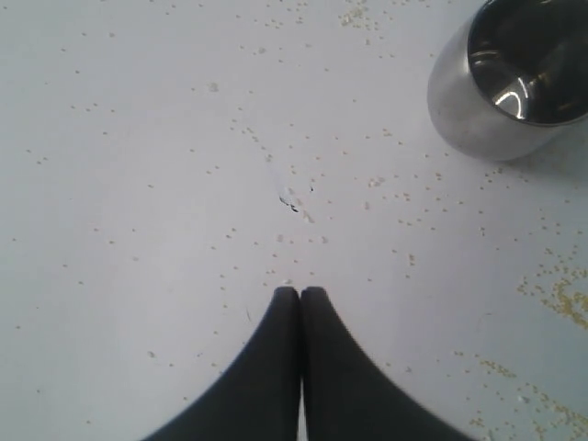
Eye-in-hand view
Find the distance between the spot at (373,259) and the camera.
[A] 111 mm
[B] 172 mm
[C] 266 mm
[C]
How far away from the viewer does the spot at (446,145) sit?
[A] 138 mm
[B] 542 mm
[C] 273 mm
[D] 69 mm
[C]
How far is the spot at (61,300) from where the picture was taken?
[A] 271 mm
[B] 152 mm
[A]
Is the spot at (55,116) or the spot at (525,128) the nearer one?
[A] the spot at (55,116)
[B] the spot at (525,128)
[B]
How far from the camera would you say the spot at (465,182) is?
[A] 270 mm
[B] 1047 mm
[C] 531 mm
[D] 2063 mm
[A]
